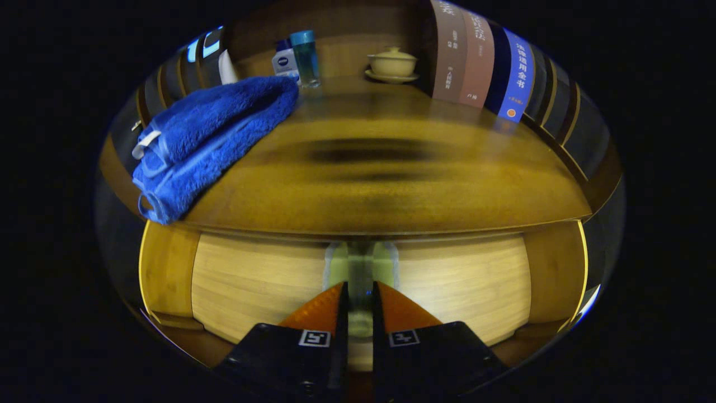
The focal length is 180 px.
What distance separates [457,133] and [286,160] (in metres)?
0.142

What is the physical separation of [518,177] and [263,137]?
22.2 centimetres

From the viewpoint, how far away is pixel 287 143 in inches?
5.08

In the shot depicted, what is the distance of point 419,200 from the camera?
9.5 centimetres

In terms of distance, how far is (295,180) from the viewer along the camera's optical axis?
0.106 m

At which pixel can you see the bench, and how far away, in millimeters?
[391, 184], 101 millimeters

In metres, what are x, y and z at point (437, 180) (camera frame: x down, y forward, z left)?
(-0.019, 0.102, -0.045)

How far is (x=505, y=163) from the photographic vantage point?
11.3 cm

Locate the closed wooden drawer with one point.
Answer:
(448, 280)

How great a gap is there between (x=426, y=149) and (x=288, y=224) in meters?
0.106

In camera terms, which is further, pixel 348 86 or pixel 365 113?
pixel 348 86

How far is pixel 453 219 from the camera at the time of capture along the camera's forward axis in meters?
0.087

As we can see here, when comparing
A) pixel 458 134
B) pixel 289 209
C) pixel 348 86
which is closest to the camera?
pixel 289 209

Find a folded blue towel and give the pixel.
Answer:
(207, 140)

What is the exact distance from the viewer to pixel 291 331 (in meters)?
0.061

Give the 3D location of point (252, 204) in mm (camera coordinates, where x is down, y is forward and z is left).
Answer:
(-3, 97, 67)

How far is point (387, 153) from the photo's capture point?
11.6cm

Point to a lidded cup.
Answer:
(391, 62)

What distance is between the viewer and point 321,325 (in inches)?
2.96

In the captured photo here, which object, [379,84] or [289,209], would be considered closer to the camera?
[289,209]

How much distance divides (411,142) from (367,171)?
0.047 metres
